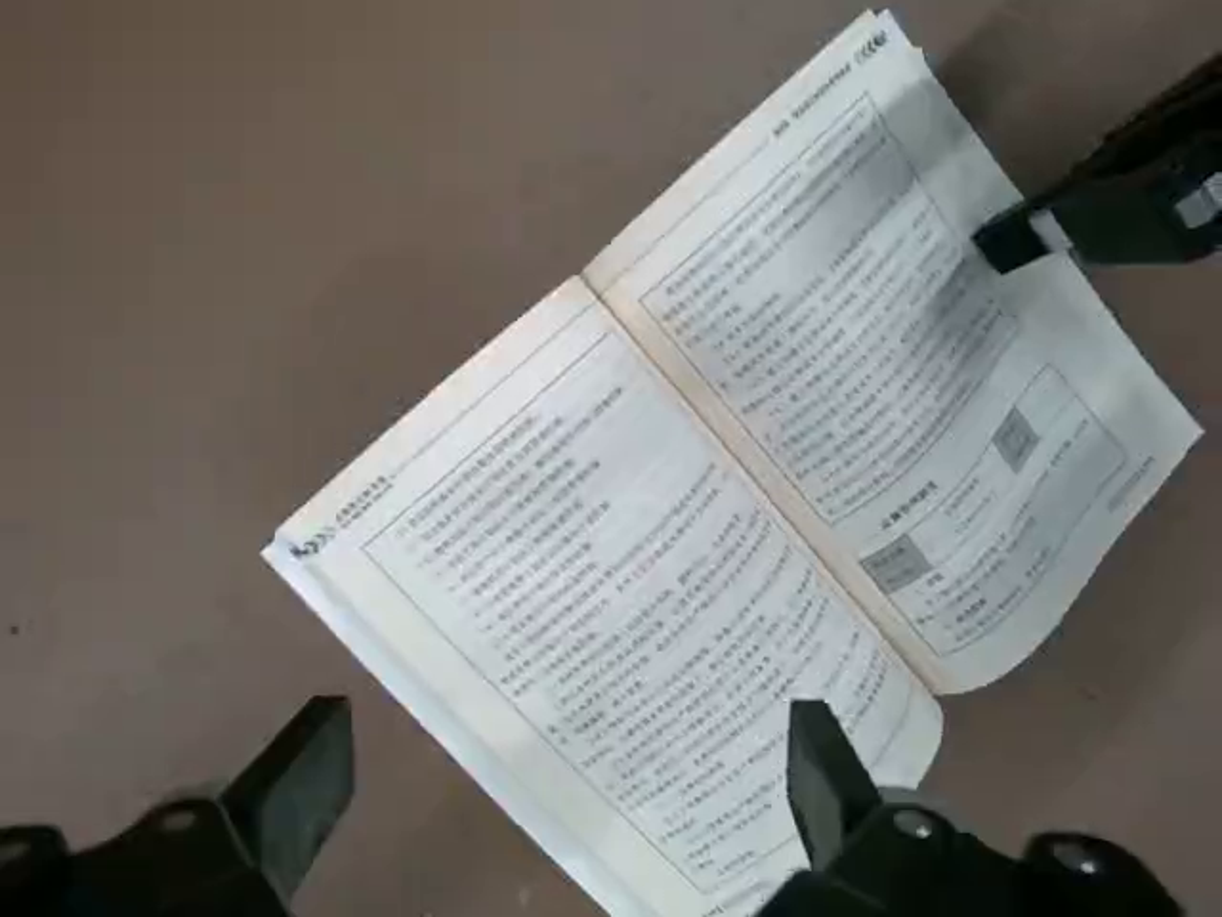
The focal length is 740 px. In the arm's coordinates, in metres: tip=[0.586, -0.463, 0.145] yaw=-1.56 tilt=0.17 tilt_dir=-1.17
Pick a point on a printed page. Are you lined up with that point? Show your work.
Printed page: at (548, 562)
Where the gripper would land: (547, 593)
Error right in the picture ~ 0.000 m
Error up in the picture ~ 0.011 m
Picture right, in the arm's axes = (cos(yaw), sin(yaw)) = (cos(-1.56), sin(-1.56)) = (0.011, -1.000)
Picture up, in the arm's axes = (-sin(yaw), cos(yaw)) = (1.000, 0.011)
Move = error right * picture right + error up * picture up = 0.000 * (0.011, -1.000) + 0.011 * (1.000, 0.011) = (0.011, 0.000) m
New position = tip + move = (0.586, -0.463) + (0.011, 0.000) = (0.597, -0.463) m
Distance to move = sqrt(0.011**2 + 0.000**2) = 0.011 m
Lined up (within 0.02 m)? 0.011 < 0.02, so yes
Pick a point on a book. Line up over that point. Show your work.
Book: at (791, 453)
Where the gripper would land: (547, 593)
Error right in the picture ~ 0.097 m
Error up in the picture ~ 0.047 m
Picture right, in the arm's axes = (cos(yaw), sin(yaw)) = (cos(-1.56), sin(-1.56)) = (0.011, -1.000)
Picture up, in the arm's axes = (-sin(yaw), cos(yaw)) = (1.000, 0.011)
Move = error right * picture right + error up * picture up = 0.097 * (0.011, -1.000) + 0.047 * (1.000, 0.011) = (0.048, -0.096) m
New position = tip + move = (0.586, -0.463) + (0.048, -0.096) = (0.634, -0.559) m
Distance to move = sqrt(0.048**2 + (-0.096)**2) = 0.107 m
Lined up before the move (within 0.02 m)? 0.107 >= 0.02, so no
